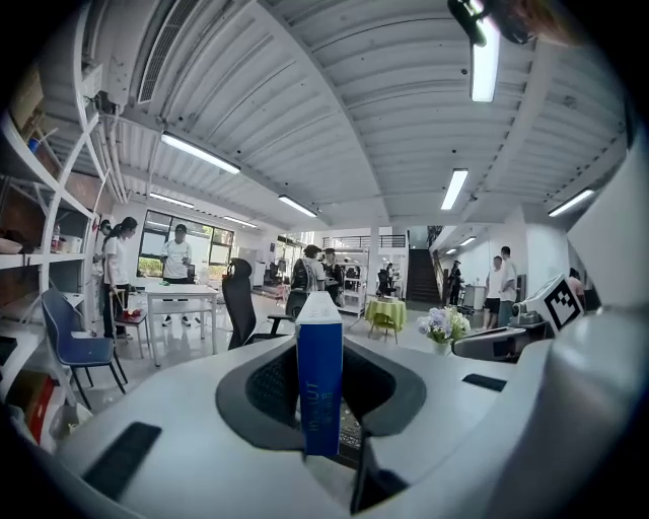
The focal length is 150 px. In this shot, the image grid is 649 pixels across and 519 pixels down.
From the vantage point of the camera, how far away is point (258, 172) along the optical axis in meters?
2.510

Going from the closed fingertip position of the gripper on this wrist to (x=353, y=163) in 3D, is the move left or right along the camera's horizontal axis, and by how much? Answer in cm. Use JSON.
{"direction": "right", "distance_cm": 51.9}

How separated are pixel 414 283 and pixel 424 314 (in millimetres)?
2000

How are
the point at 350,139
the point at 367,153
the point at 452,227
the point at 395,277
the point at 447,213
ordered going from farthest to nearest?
the point at 395,277, the point at 452,227, the point at 447,213, the point at 367,153, the point at 350,139

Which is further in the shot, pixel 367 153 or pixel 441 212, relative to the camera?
pixel 441 212

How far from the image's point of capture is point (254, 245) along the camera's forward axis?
5.271 metres

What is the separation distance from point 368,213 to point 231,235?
4.733 meters

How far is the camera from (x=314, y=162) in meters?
2.226

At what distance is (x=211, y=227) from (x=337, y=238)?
445.5 centimetres

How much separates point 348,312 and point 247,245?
13.325 feet

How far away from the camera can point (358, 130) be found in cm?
147.3

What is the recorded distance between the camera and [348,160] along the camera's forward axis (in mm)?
2107

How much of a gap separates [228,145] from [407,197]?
346.1 centimetres

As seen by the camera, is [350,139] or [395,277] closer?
[350,139]

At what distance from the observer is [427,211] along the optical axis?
333.9cm

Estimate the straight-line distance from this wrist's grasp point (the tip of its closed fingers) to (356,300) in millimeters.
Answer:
4495

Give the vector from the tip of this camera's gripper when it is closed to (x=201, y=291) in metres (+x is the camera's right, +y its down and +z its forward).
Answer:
(-1.369, 0.311, 1.358)

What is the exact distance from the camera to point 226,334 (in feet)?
6.922

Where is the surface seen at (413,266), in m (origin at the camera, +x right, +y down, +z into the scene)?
(3.559, 0.246, 5.313)

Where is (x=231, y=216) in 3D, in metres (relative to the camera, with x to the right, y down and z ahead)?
(-2.830, -1.388, 4.384)

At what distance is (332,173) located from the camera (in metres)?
2.493

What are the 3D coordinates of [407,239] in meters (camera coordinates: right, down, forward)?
(3.284, -0.758, 5.289)

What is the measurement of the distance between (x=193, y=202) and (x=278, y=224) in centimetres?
269.7

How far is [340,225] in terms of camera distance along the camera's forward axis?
4708mm

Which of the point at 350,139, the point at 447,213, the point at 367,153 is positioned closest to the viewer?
the point at 350,139

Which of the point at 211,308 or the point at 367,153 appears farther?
the point at 367,153

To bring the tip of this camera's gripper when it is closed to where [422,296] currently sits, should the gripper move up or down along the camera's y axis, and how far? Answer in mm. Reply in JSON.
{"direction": "down", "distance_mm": 1292}
